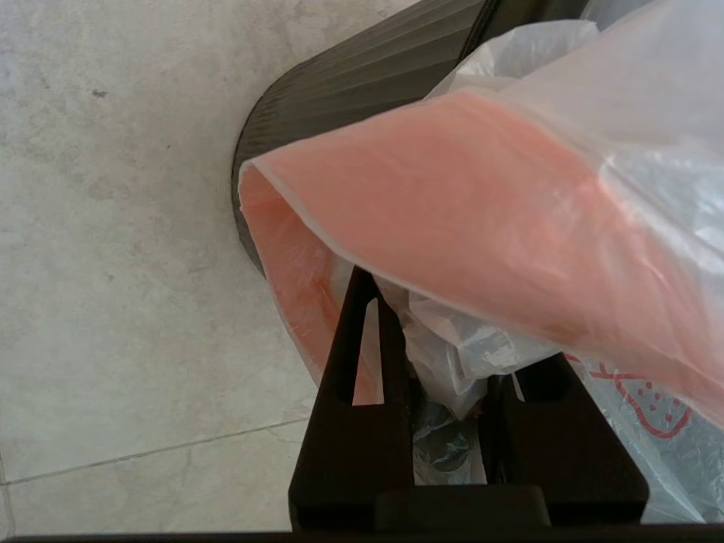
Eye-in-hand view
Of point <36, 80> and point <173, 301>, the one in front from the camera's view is point <36, 80>.
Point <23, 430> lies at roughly 333mm from the camera.
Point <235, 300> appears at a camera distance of 366mm.
